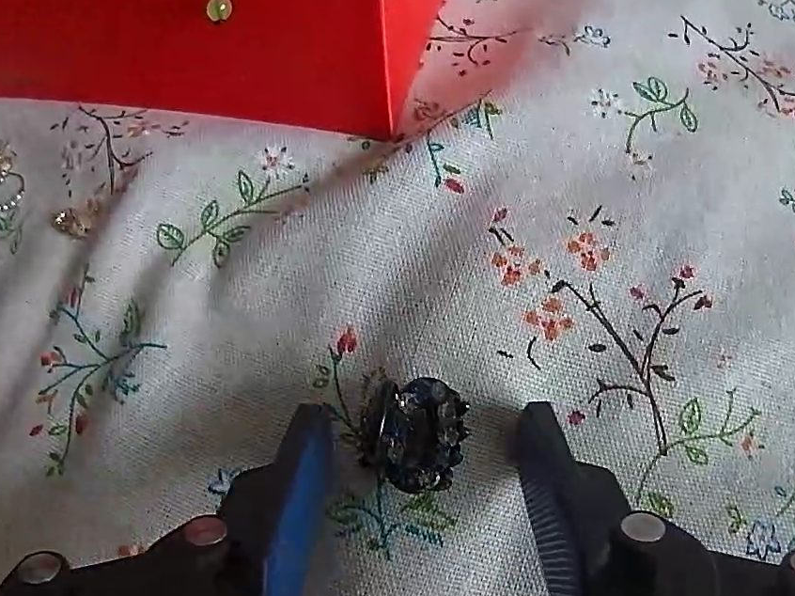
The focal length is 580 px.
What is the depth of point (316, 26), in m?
0.131
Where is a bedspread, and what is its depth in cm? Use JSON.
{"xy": [776, 170], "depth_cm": 15.2}
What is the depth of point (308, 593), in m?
0.106
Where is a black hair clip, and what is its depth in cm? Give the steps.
Position in the image: (411, 429)
Edge pixels: (412, 493), (418, 378)
Span in pixels = √((418 − 412)² + (493 − 378)²) = 115 px
Physical span ≈ 2.4 cm
Distance = focal length × physical span / span in pixels = 580 × 2.4 / 115 = 12.1 cm
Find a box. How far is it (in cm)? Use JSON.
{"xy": [328, 47], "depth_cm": 13.7}
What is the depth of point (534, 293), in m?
0.135
